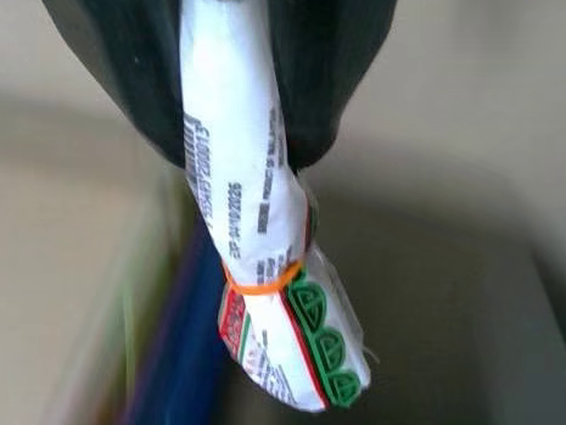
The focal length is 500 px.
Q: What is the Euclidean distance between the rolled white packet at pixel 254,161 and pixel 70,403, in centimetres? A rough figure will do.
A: 59 cm.
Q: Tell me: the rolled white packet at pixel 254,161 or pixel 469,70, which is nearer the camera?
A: The rolled white packet at pixel 254,161.
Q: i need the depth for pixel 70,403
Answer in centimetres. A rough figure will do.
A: 56 cm.
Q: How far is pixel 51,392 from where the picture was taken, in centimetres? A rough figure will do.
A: 56 cm.
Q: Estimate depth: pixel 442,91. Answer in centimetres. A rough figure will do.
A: 81 cm.
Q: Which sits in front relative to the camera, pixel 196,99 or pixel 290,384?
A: Pixel 196,99.
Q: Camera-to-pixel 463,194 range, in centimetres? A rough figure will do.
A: 92 cm.
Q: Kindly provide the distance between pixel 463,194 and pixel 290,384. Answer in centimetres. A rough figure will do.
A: 88 cm.
